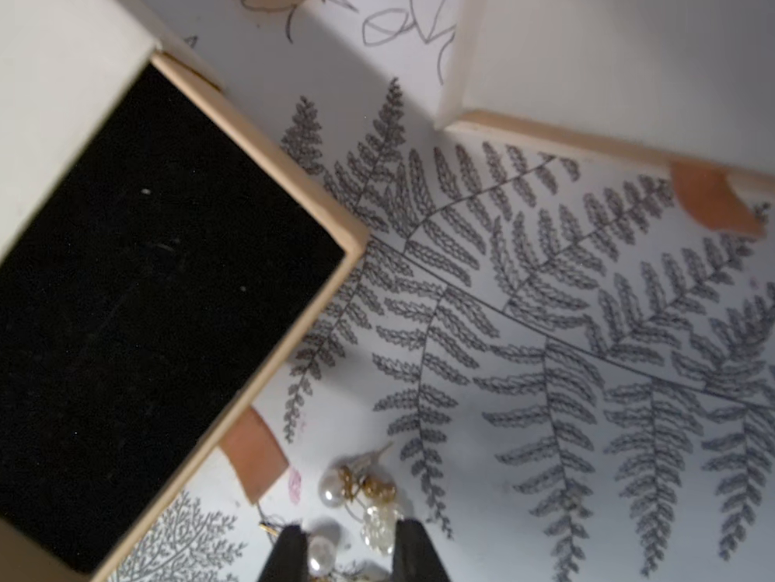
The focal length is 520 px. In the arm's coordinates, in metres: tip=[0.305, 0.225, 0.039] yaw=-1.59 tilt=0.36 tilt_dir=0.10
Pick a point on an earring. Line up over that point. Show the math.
Earring: at (346, 485)
Spot straight below the gripper: (353, 476)
Error right in the image ~ -0.002 m
Error up in the image ~ -0.002 m
Image right, in the arm's axes = (cos(yaw), sin(yaw)) = (cos(-1.59), sin(-1.59)) = (-0.019, -1.000)
Image up, in the arm's axes = (-sin(yaw), cos(yaw)) = (1.000, -0.019)
Move = error right * image right + error up * image up = -0.002 * (-0.019, -1.000) + (-0.002) * (1.000, -0.019) = (-0.002, 0.002) m
Goal = tip + move = (0.305, 0.225) + (-0.002, 0.002) = (0.303, 0.227) m
Length of the move = sqrt((-0.002)**2 + 0.002**2) = 0.003 m
Lined up before the move (within 0.02 m)? 0.003 < 0.02, so yes
